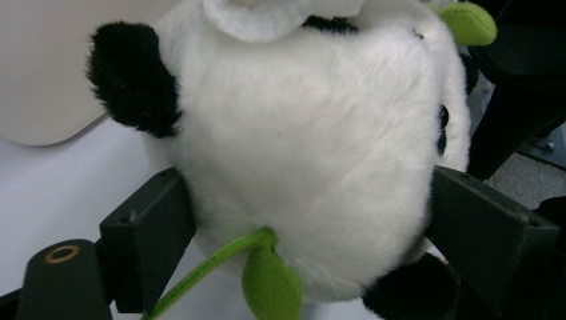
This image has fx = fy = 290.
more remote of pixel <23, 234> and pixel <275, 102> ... Pixel <23, 234>
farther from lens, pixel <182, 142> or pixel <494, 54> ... Pixel <494, 54>
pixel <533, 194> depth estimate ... 118.0 cm
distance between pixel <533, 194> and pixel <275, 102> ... 151.4 cm
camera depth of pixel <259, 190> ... 9.2 cm
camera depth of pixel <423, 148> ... 9.3 cm
